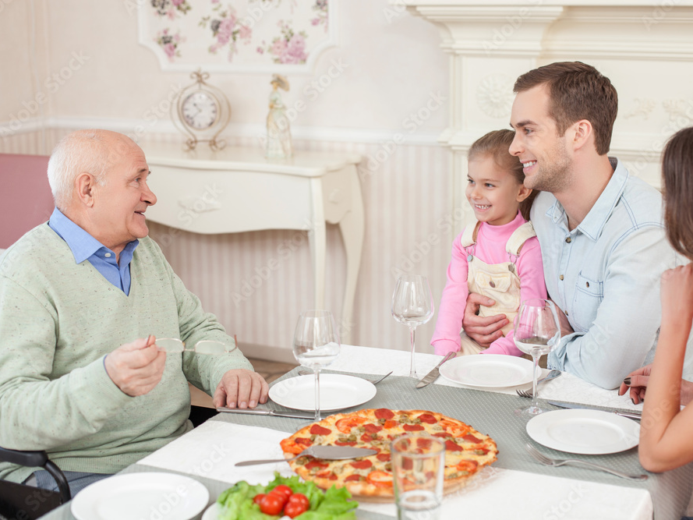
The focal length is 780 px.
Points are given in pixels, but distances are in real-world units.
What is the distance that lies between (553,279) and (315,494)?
1.15 meters

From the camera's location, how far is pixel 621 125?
2.77 metres

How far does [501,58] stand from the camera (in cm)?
286

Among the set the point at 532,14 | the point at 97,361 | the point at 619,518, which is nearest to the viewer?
the point at 619,518

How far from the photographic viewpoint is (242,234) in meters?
3.80

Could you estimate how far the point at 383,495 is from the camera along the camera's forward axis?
42.0 inches

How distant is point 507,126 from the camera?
2.94 meters

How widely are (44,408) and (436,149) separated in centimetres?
229

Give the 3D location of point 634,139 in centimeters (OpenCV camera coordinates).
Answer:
(101, -42, 274)

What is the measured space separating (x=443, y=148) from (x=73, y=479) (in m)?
2.20

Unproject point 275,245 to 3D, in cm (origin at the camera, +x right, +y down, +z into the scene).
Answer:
(-34, -7, 374)

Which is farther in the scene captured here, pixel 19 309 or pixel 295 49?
pixel 295 49

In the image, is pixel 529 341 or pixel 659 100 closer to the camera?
pixel 529 341

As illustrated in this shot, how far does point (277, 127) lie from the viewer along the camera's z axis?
3.30 m

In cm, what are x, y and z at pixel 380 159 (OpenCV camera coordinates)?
(15, -44, 343)

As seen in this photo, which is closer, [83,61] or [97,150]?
[97,150]

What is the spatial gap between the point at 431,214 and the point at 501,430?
83.3 inches

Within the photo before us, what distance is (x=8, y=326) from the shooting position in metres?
1.41

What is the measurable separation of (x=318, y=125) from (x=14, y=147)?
1611 millimetres

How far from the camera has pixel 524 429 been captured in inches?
52.0

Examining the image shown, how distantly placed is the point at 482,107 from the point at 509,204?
2.86 ft

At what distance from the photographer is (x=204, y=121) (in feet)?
11.9

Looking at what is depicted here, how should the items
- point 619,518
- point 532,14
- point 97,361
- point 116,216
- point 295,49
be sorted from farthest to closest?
point 295,49, point 532,14, point 116,216, point 97,361, point 619,518
